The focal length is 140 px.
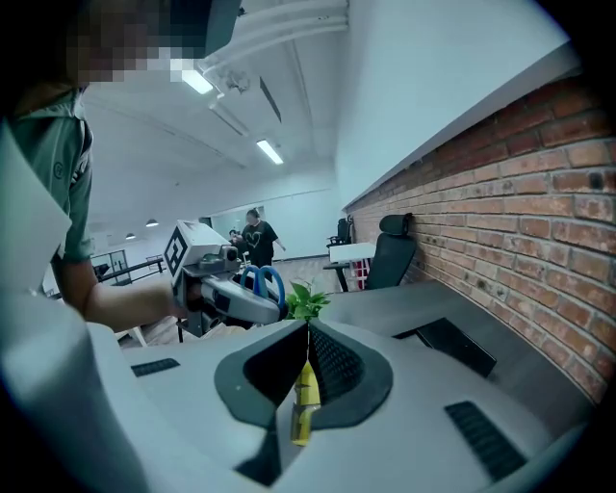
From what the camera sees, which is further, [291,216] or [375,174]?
[291,216]

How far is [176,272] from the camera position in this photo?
139mm

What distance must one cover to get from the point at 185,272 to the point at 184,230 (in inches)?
2.04

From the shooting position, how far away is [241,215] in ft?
13.727

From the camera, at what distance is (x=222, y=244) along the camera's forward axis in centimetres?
20.1

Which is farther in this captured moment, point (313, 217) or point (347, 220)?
point (313, 217)

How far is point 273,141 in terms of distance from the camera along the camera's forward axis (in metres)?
2.487

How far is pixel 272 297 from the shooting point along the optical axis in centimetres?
17.5

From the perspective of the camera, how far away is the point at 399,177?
35.05 inches

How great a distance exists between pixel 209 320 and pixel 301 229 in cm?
412.8

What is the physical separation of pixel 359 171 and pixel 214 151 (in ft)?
10.977

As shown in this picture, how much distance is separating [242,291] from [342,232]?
360.8cm

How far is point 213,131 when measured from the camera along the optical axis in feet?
6.615

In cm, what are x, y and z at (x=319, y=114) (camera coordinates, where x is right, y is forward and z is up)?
(16.4, 194.4, 227.5)

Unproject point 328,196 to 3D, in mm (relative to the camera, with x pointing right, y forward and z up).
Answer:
(546, 3963, 1461)

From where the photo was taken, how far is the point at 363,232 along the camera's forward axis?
2.258 meters

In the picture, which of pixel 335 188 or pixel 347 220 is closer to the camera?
pixel 347 220

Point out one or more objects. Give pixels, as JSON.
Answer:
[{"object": "brick wall", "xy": [539, 194]}]
